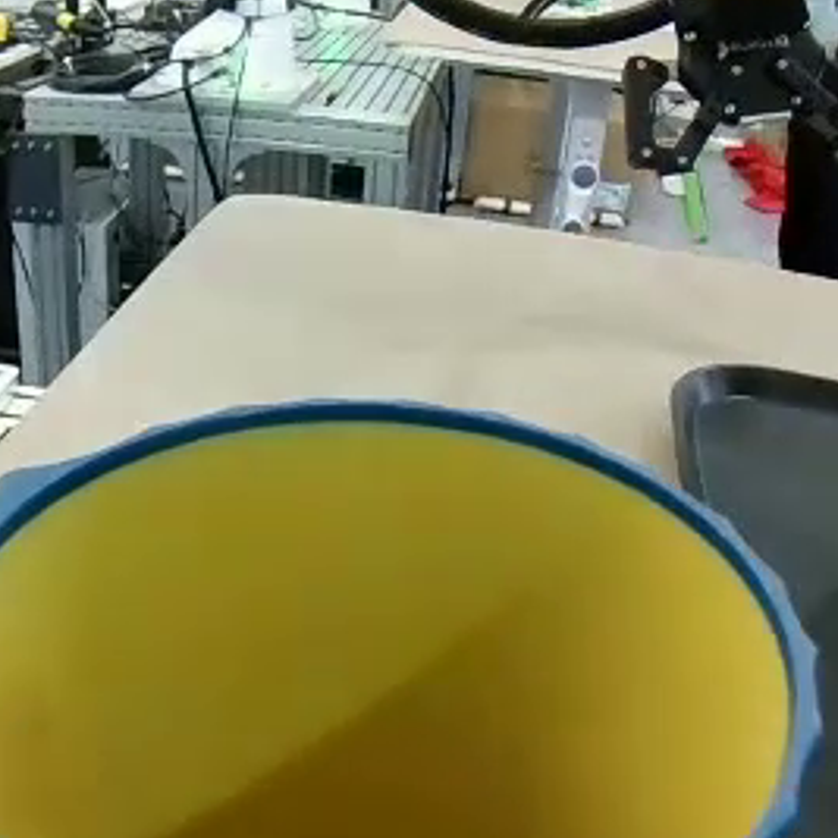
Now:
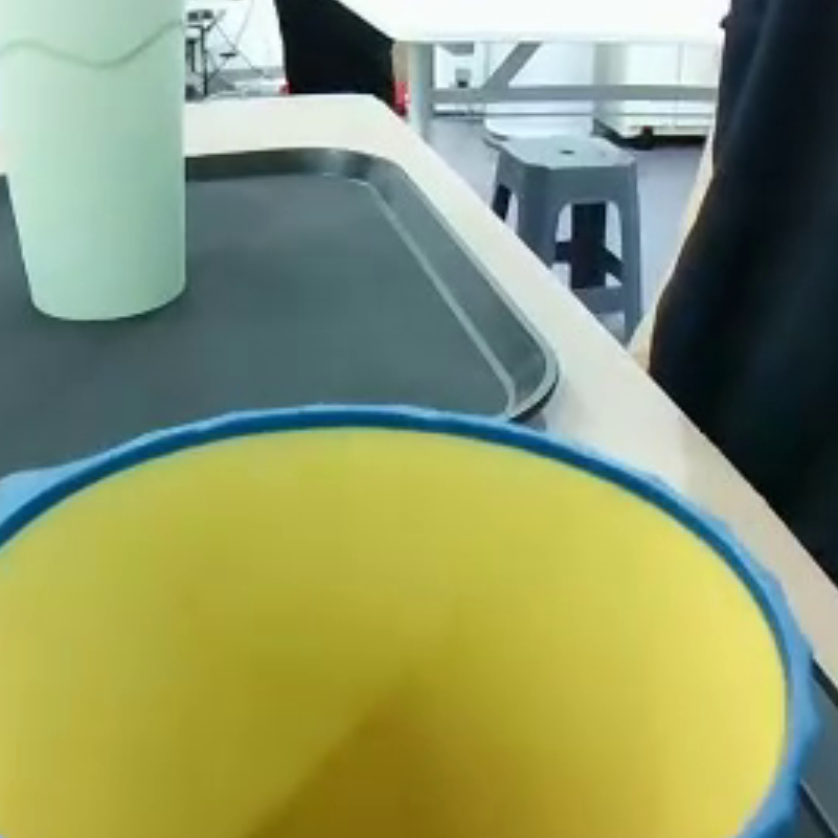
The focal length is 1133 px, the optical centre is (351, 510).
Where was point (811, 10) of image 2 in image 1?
out of view
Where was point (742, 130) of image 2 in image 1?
out of view
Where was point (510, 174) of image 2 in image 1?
out of view
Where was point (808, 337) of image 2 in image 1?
out of view
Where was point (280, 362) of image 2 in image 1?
out of view
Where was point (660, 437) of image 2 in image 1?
out of view
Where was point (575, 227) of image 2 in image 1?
out of view
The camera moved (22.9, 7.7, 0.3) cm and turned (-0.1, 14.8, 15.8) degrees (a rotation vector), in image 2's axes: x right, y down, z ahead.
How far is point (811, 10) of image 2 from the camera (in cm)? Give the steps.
Same point in image 1: out of view, so can't triangulate
Estimated depth ~ 33.8 cm
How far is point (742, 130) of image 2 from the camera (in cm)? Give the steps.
Same point in image 1: out of view, so can't triangulate
Estimated depth ~ 37.7 cm
